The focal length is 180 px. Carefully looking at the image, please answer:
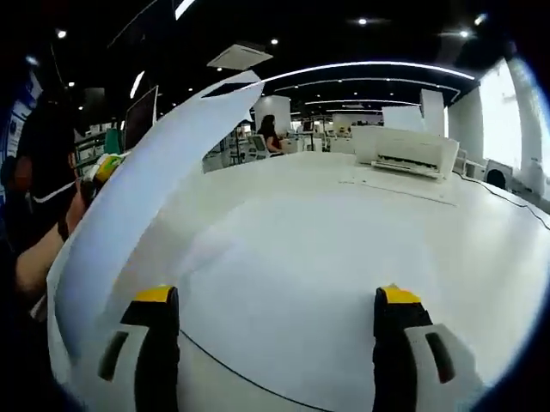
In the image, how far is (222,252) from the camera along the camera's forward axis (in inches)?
6.82

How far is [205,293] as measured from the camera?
0.122m

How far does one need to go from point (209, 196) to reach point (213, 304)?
0.273 m

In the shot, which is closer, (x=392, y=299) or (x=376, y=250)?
(x=392, y=299)

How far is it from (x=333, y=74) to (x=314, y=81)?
0.642 metres

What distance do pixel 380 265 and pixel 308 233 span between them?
0.088 meters

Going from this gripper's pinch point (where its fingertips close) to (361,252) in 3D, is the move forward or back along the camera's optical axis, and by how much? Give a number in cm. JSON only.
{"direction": "forward", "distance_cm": 2.9}

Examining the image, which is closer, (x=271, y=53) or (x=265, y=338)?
(x=265, y=338)

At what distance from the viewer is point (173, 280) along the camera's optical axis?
0.440 feet

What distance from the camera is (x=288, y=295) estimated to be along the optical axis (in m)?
0.120

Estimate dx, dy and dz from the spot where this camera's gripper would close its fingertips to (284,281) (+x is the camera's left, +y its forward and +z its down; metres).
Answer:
(0.004, 0.007, 0.002)

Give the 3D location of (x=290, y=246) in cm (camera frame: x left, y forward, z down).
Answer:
(-1.4, 17.9, 3.9)

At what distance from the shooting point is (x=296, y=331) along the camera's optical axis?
9.1 centimetres

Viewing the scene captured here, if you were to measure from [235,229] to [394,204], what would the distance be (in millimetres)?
253

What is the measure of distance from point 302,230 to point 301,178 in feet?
0.821

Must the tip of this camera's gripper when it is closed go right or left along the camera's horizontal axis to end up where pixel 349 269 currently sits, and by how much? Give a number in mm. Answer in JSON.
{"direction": "right", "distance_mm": 51}

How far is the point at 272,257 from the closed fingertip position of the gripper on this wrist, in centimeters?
4.0

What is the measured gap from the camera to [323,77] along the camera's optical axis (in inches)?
158.54

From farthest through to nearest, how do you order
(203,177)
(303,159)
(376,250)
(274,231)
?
(303,159), (203,177), (274,231), (376,250)

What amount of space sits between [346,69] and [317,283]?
17.013ft

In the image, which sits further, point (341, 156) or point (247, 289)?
point (341, 156)

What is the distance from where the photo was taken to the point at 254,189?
37.0 cm

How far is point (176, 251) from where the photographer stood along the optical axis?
6.88 inches

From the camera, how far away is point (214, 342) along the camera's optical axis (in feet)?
0.275

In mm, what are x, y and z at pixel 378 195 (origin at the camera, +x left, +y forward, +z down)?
(-192, 299, -24)

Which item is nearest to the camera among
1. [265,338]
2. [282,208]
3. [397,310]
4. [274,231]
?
[397,310]

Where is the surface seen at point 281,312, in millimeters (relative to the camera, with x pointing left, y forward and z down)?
(-4, 107, 70)
